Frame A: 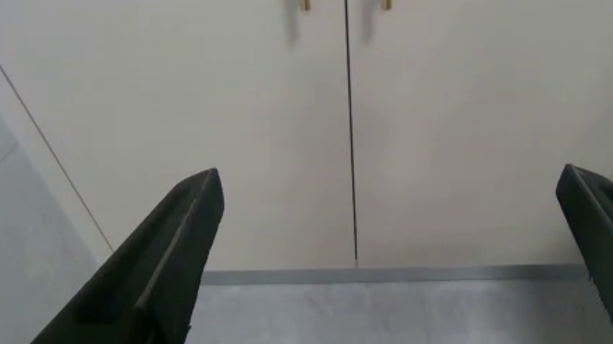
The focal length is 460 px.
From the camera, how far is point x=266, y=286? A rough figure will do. 964 millimeters
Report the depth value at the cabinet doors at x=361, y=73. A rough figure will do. 563 millimeters
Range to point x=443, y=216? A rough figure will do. 716 millimeters
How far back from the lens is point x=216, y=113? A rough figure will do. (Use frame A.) 621 millimeters
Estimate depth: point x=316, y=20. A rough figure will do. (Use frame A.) 525 millimeters
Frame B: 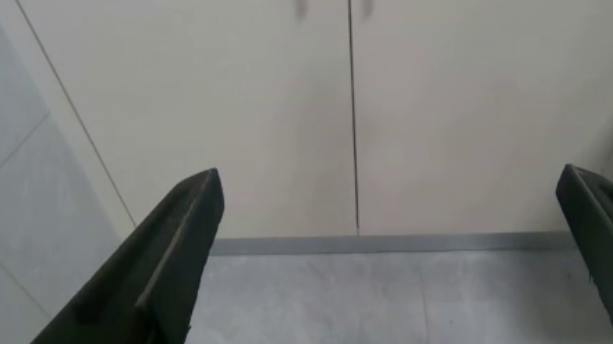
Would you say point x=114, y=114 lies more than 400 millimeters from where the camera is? yes
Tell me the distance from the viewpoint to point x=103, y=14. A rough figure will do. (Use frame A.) 546 millimeters
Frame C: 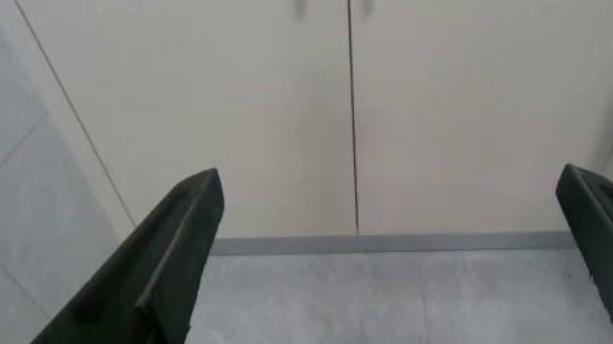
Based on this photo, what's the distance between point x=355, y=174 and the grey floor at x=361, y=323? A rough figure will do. 301 millimeters
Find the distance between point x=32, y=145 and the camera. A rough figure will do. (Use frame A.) 682 millimeters
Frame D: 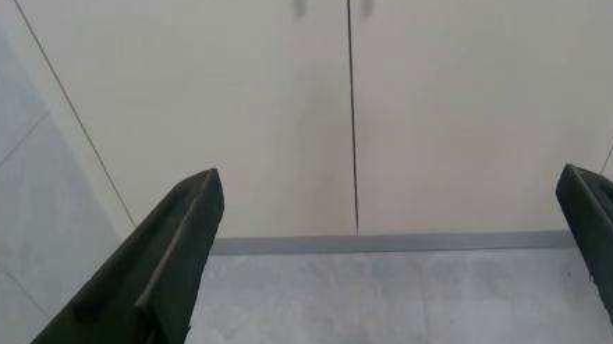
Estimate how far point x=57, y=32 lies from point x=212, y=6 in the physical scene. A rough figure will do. 219 millimeters
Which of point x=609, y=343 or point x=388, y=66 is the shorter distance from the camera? point x=388, y=66
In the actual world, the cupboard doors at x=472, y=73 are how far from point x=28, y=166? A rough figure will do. 655 millimeters
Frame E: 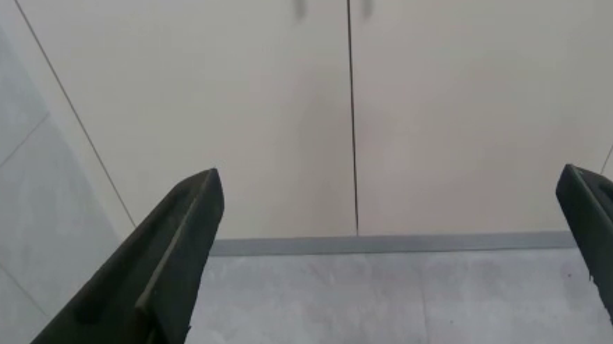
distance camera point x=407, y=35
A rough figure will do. 613 millimeters
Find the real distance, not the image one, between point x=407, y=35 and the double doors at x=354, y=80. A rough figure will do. 99 millimeters
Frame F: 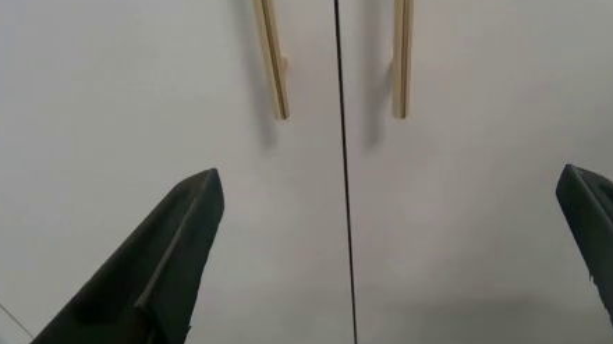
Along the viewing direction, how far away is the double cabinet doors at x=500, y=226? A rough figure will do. 413 millimeters
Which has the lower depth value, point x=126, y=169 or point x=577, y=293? point x=126, y=169
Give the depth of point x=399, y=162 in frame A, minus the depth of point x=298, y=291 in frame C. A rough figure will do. -292 millimeters
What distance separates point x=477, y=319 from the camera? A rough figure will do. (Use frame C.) 820 millimeters
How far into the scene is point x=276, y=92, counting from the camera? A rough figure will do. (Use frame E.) 690 millimeters
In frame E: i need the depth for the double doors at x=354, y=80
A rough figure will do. 664 millimeters
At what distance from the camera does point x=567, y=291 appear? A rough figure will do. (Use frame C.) 833 millimeters
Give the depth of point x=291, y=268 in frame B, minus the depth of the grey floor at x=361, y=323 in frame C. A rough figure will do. 140 millimeters
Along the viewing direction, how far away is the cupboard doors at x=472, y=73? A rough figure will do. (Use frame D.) 636 millimeters
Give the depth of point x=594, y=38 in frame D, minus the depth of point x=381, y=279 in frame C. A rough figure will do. -351 millimeters
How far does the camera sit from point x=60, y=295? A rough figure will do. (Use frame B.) 740 millimeters
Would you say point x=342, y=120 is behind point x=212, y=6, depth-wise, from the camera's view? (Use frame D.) yes
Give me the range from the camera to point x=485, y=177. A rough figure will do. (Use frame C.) 759 millimeters
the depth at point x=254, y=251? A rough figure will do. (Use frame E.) 1023 millimeters
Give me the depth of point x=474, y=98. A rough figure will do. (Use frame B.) 662 millimeters
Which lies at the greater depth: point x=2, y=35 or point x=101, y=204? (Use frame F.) point x=101, y=204
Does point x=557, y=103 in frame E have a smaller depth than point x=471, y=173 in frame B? yes
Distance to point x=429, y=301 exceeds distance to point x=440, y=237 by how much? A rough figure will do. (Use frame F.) 75 millimeters
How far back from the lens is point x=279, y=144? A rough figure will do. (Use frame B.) 752 millimeters
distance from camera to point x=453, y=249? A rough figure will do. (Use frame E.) 964 millimeters
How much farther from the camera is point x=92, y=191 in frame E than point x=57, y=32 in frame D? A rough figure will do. 190 millimeters
